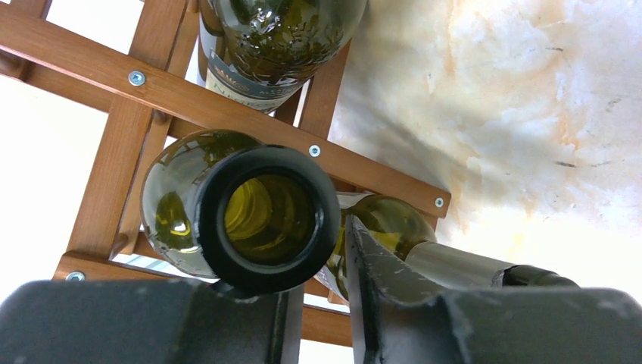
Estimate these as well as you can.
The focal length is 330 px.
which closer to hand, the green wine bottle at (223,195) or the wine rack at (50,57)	The green wine bottle.
